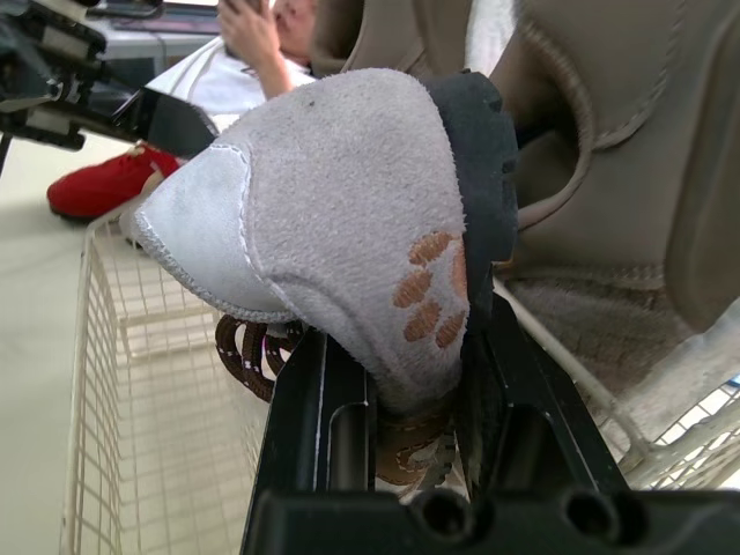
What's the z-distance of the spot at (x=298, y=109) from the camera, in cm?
6.2 centimetres
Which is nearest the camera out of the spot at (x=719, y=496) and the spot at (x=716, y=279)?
the spot at (x=719, y=496)
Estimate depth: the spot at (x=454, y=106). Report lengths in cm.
6.7 centimetres
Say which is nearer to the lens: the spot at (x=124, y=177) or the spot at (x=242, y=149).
the spot at (x=242, y=149)
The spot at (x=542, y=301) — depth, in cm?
9.9 centimetres
